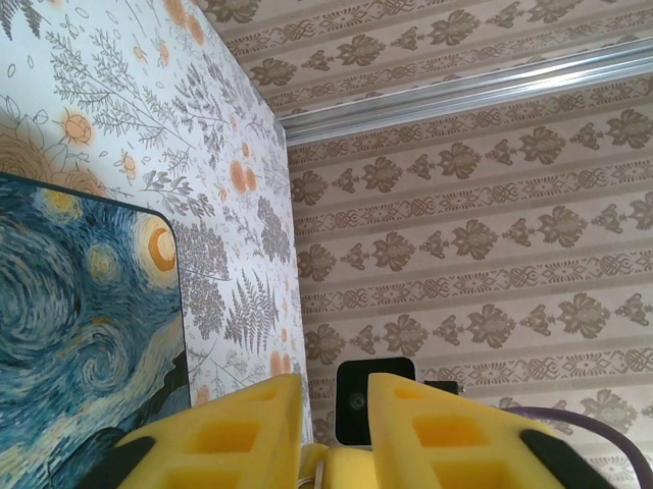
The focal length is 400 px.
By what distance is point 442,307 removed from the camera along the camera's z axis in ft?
2.11

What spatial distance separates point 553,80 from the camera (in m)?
0.66

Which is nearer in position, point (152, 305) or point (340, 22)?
point (152, 305)

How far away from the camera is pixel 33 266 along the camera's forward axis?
0.376 ft

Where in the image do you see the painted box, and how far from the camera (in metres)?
[71, 306], 0.125 metres

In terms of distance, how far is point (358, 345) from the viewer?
65.8cm

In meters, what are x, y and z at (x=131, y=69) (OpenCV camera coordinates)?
(-0.150, -0.133, 0.297)

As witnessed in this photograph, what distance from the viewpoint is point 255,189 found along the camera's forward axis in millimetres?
521

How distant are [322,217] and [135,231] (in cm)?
56.4

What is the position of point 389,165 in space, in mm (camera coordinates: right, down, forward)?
(106, -143, 712)

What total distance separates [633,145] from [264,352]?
0.65 m

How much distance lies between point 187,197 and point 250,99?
259 millimetres

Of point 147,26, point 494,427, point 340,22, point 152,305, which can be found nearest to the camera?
point 494,427

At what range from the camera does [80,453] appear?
12.1 cm

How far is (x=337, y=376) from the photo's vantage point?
7.93 inches

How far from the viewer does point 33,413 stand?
0.356 feet

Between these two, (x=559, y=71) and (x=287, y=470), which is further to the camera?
(x=559, y=71)

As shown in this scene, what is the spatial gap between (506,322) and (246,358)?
41.5 centimetres
